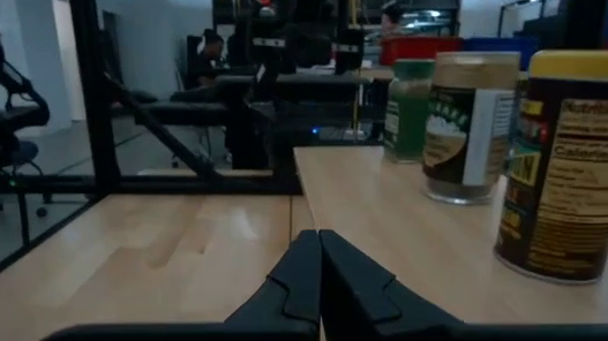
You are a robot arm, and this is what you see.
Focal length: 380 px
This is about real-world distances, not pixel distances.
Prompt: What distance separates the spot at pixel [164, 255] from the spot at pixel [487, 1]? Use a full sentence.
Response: Between the spot at pixel [164, 255] and the spot at pixel [487, 1], the distance is 6.00 m.

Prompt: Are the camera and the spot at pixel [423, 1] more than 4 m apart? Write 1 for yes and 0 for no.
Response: 1

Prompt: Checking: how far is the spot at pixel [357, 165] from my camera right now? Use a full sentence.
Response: The camera sees the spot at pixel [357, 165] at a depth of 0.42 m.

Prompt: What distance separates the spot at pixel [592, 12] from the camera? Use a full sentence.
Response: The spot at pixel [592, 12] lies at roughly 1.51 m from the camera.

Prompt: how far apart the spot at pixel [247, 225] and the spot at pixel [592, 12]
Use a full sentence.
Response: Between the spot at pixel [247, 225] and the spot at pixel [592, 12], the distance is 1.65 m.

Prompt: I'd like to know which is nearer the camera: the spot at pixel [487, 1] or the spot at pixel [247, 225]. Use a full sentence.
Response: In the depth comparison of the spot at pixel [487, 1] and the spot at pixel [247, 225], the closer one is the spot at pixel [247, 225].

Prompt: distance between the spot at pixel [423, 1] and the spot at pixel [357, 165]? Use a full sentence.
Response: distance from the spot at pixel [423, 1] to the spot at pixel [357, 165] is roughly 5.84 m

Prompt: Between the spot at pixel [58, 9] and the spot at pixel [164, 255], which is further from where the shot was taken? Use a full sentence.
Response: Ranking the spot at pixel [164, 255] and the spot at pixel [58, 9] by depth, the farther comes out as the spot at pixel [58, 9].

